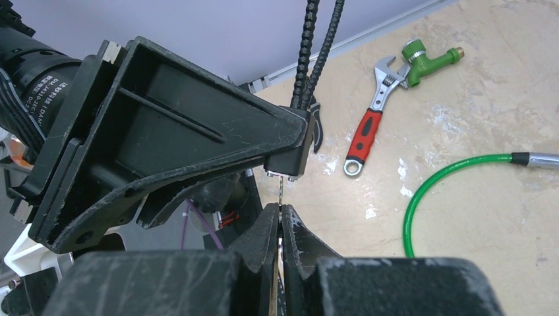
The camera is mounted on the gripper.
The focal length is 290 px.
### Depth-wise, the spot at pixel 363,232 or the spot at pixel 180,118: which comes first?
The spot at pixel 180,118.

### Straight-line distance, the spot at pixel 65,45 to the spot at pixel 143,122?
Approximately 52.6 cm.

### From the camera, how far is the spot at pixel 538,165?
Approximately 41.6 cm.

